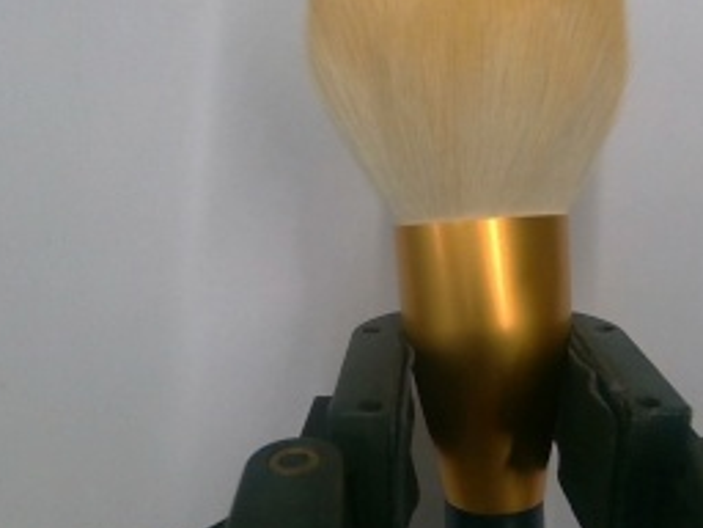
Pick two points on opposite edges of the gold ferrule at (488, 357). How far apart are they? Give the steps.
Physical size ≈ 4.4 cm
Opposite edges: (481, 221), (496, 512)
Size in pixels = sqrt((496 - 481)^2 + (512 - 221)^2) = 291 px
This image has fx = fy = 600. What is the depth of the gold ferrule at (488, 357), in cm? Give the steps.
Depth = focal length * physical size / size in pixels = 600 * 4.4 / 291 = 9.1 cm
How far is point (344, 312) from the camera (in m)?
0.13
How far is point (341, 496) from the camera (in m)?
0.06
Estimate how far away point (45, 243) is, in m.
0.12
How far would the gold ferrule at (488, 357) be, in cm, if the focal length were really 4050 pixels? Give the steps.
Depth = focal length * physical size / size in pixels = 4050 * 4.4 / 291 = 61.2 cm
